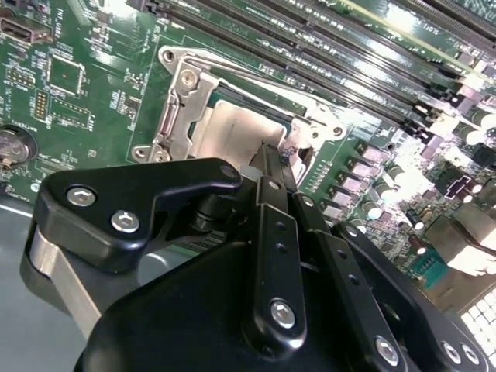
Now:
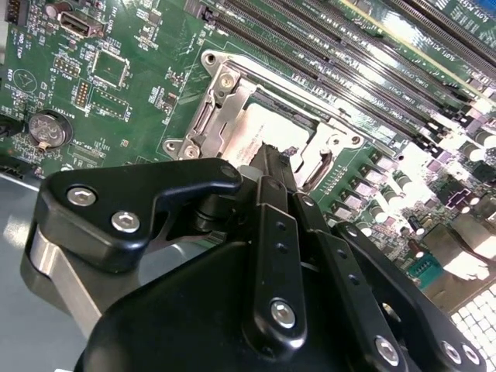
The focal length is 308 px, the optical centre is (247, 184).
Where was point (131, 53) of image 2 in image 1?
[85, 57]
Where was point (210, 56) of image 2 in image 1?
[168, 53]
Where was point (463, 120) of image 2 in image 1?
[454, 100]
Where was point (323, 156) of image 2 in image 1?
[304, 151]
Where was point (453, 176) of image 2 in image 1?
[451, 162]
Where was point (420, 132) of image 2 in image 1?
[408, 116]
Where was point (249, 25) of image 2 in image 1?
[205, 15]
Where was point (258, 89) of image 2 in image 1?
[222, 84]
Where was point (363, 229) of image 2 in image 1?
[358, 227]
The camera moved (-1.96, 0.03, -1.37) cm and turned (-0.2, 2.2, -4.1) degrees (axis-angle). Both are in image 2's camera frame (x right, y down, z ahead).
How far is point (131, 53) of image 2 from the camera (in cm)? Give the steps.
Same point in image 1: (85, 57)
Lens distortion: small
Corrected for the turn = (85, 57) rotated by (0.2, -2.2, 4.1) degrees = (79, 41)
Shift in x = 79 - 131 = -52 px
Pixels from centre = 79 - 247 = -168 px
Depth = (focal length * move right - pixels from centre * move ahead) / shift = (308 * (-1.96) - (-168) * (-1.37)) / (-52) = (-603.68 - 230.16) / (-52) = -833.84 / (-52) = 16.0 cm
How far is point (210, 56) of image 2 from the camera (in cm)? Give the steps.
Same point in image 1: (168, 53)
Lens distortion: small
Corrected for the turn = (168, 53) rotated by (0.2, -2.2, 4.1) degrees = (165, 45)
Shift in x = 165 - 210 = -45 px
Pixels from centre = 165 - 247 = -82 px
Depth = (focal length * move right - pixels from centre * move ahead) / shift = (308 * (-1.96) - (-82) * (-1.37)) / (-45) = (-603.68 - 112.34) / (-45) = -716.02 / (-45) = 15.9 cm
